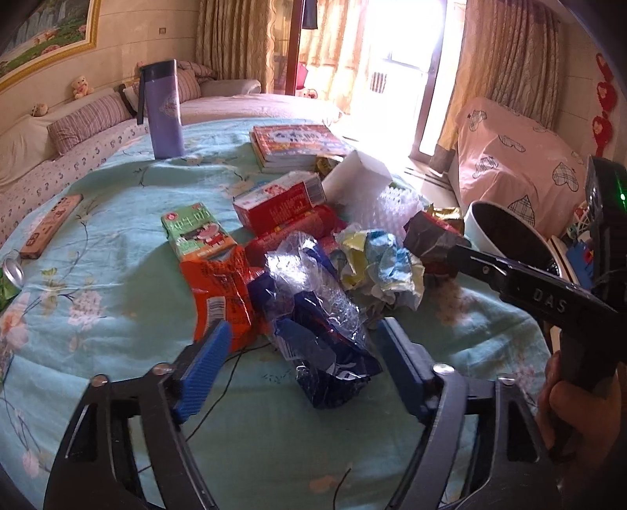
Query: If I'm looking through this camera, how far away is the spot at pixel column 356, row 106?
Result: About 2.957m from the camera.
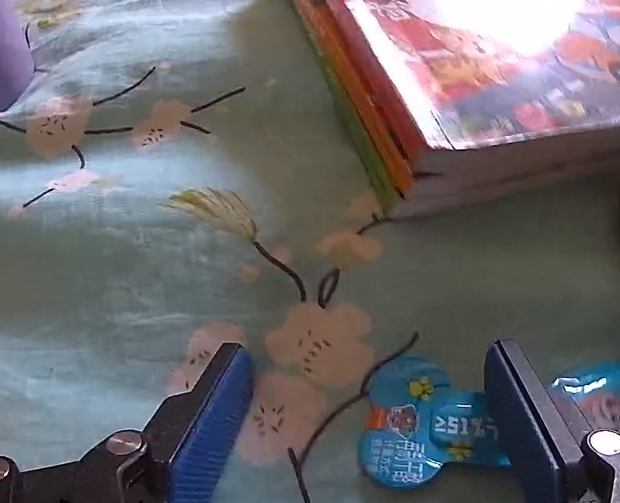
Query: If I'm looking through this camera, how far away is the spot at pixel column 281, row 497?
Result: About 0.106m from the camera.
